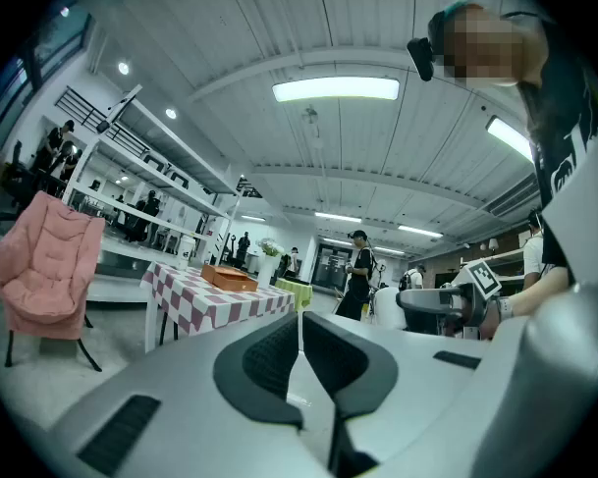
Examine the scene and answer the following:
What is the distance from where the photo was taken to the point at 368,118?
1.478 meters

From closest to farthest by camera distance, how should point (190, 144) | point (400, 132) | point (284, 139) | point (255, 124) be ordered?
point (400, 132) < point (255, 124) < point (284, 139) < point (190, 144)

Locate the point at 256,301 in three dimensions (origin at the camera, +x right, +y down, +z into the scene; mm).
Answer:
(-206, 308, 678)

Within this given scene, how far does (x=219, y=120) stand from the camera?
1949 millimetres

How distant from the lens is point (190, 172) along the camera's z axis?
1.837 meters

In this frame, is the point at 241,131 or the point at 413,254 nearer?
the point at 241,131

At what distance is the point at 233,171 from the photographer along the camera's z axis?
8.923 ft

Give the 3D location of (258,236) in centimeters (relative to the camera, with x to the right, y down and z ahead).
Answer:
(-149.0, -11.1, 538.1)

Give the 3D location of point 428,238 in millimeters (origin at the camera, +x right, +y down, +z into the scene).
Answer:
(4075, -39, 3810)

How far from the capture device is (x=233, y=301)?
550 millimetres

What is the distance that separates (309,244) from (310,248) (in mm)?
163

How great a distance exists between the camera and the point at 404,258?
4.865 meters

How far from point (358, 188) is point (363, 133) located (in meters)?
1.399

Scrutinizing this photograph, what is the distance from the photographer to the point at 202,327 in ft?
1.382

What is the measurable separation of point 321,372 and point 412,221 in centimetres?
466.6

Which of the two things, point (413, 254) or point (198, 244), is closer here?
point (198, 244)

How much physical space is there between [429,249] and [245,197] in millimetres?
6970

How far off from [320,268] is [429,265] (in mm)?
4176

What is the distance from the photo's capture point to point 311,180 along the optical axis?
3.176 metres

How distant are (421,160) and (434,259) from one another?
4366 mm

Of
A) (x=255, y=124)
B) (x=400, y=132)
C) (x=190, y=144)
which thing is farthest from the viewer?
(x=190, y=144)

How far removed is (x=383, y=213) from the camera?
12.045ft

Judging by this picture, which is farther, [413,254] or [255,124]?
[413,254]
